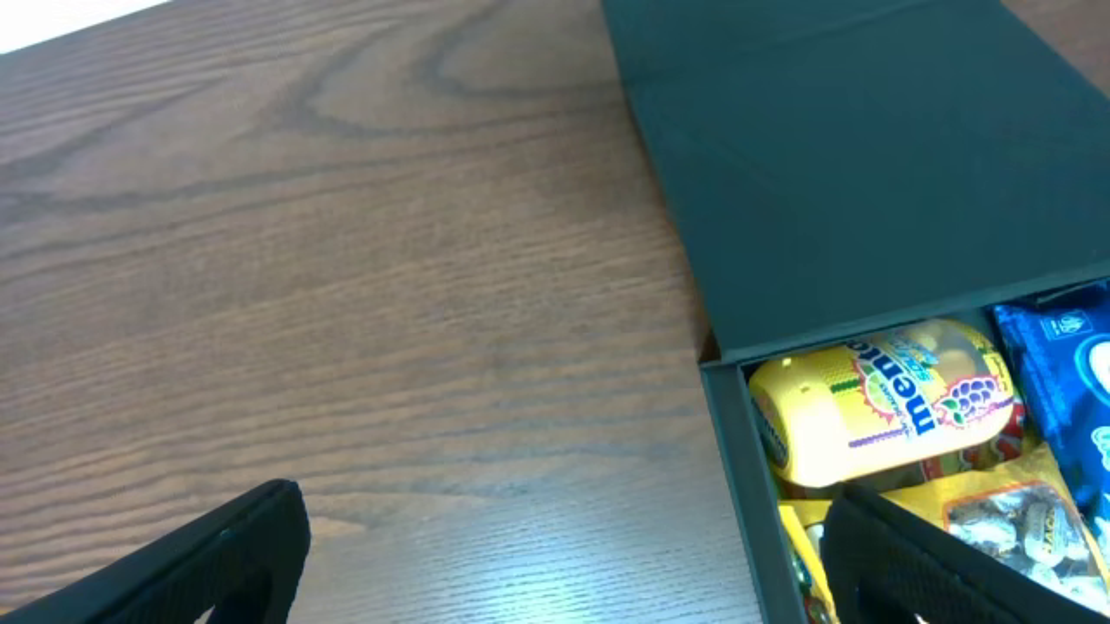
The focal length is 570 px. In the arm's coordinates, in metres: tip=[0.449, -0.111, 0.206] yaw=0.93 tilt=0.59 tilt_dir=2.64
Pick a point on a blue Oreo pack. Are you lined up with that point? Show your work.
Blue Oreo pack: at (1053, 328)
Spot straight below the gripper: (593, 426)
Offset right in the image ~ 0.206 m
Offset up in the image ~ 0.049 m
Image right, in the arm's axes = (cos(yaw), sin(yaw)) = (cos(0.93), sin(0.93)) = (0.598, 0.802)
Image up, in the arm's axes = (-sin(yaw), cos(yaw)) = (-0.802, 0.598)
Move = offset right * image right + offset up * image up = 0.206 * (0.598, 0.802) + 0.049 * (-0.802, 0.598) = (0.084, 0.195) m
Goal = tip + move = (0.449, -0.111) + (0.084, 0.195) = (0.533, 0.084) m
Distance to move = sqrt(0.084**2 + 0.195**2) = 0.212 m
Lined up (within 0.02 m)? 0.212 >= 0.02, so no
